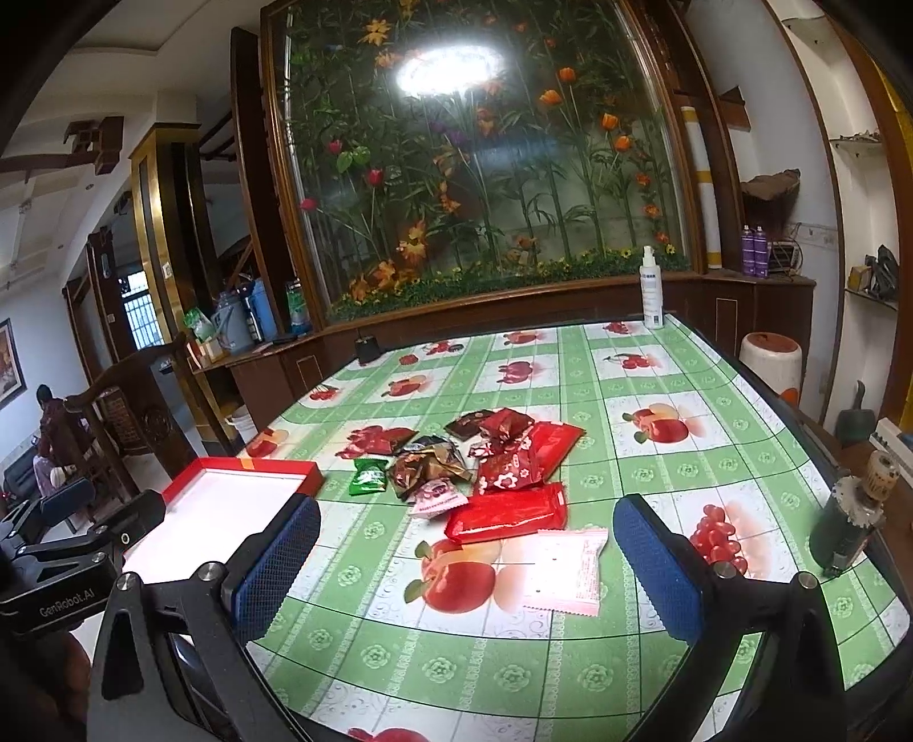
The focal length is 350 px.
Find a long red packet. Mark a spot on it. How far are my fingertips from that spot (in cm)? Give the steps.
Where the fingertips would meet: pixel (468, 490), depth ≈ 12.9 cm
Long red packet: pixel (492, 516), depth ≈ 28.7 cm
Forward = object depth − fingertip depth = 28.7 − 12.9 = 15.8 cm
Right of the fingertips ≈ 2.2 cm
Down from the fingertips ≈ 6.9 cm
Total distance = √(forward² + right² + down²) = √(15.8² + 2.2² + 6.9²) = 17.4 cm
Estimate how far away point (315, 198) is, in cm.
140.2
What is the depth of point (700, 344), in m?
0.51
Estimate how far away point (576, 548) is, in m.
0.25
